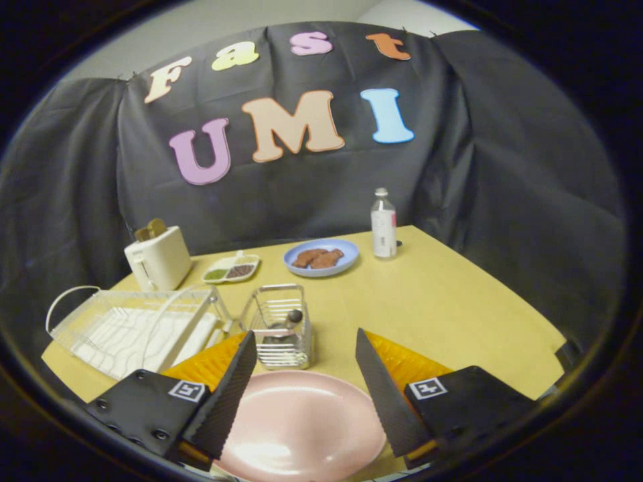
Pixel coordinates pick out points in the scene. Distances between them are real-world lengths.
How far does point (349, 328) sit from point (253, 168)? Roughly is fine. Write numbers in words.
twenty-nine inches

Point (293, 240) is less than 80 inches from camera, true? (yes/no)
yes

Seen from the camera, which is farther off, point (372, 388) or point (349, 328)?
point (349, 328)

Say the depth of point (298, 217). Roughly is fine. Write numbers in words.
thirty-four inches

